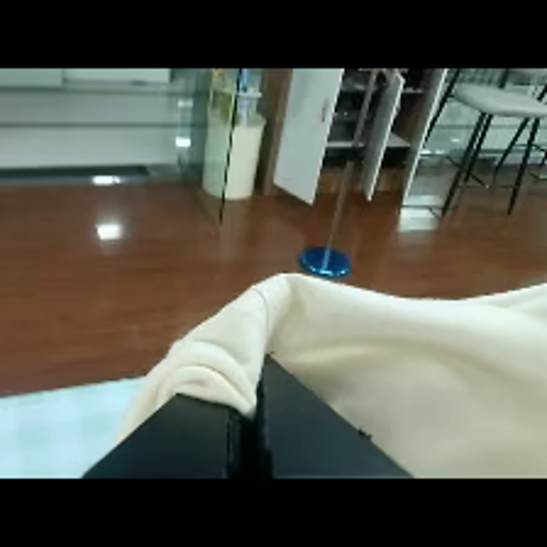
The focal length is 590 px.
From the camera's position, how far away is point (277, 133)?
284.8 centimetres

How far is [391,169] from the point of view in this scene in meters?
3.22

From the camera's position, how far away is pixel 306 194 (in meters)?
2.79

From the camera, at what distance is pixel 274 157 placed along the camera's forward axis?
9.594 ft

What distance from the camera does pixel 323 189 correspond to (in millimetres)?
3140

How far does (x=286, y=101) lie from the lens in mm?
2756

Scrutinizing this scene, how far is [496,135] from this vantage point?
366.2cm
